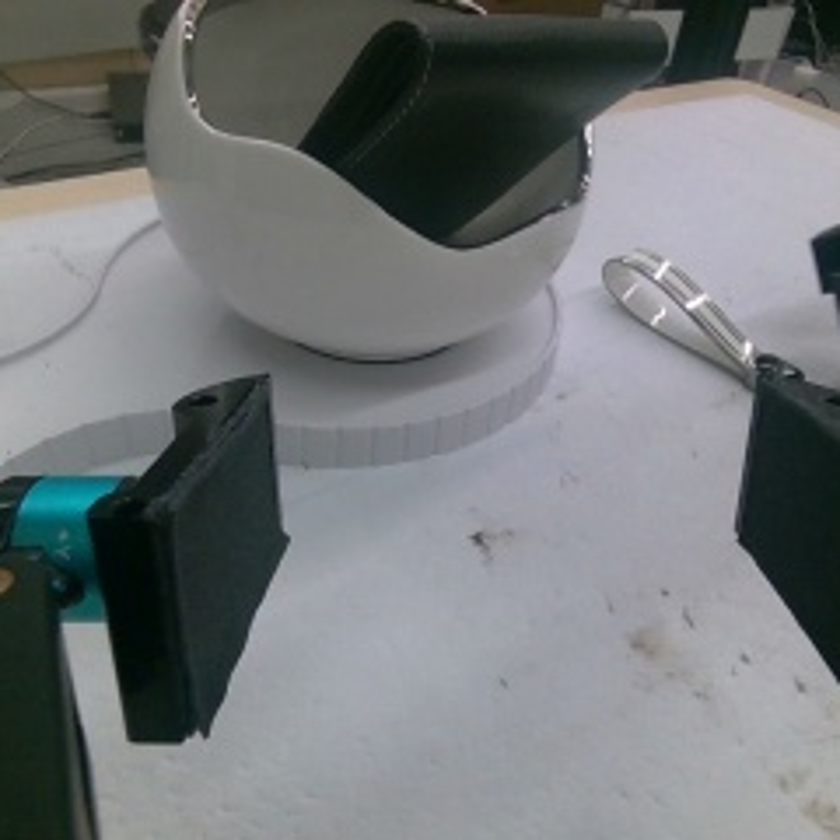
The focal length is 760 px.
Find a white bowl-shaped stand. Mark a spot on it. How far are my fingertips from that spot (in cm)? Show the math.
Where the fingertips would meet: at (509, 470), depth ≈ 11.4 cm
White bowl-shaped stand: at (351, 246), depth ≈ 19.2 cm
Forward = object depth - fingertip depth = 19.2 - 11.4 = 7.8 cm
Right of the fingertips ≈ -3.3 cm
Down from the fingertips ≈ -5.1 cm
Straight-line distance = sqrt(forward^2 + right^2 + down^2) = sqrt(7.8^2 + (-3.3)^2 + (-5.1)^2) = 9.9 cm
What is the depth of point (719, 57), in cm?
132.3
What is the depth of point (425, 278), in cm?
20.1
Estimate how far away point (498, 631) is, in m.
0.191
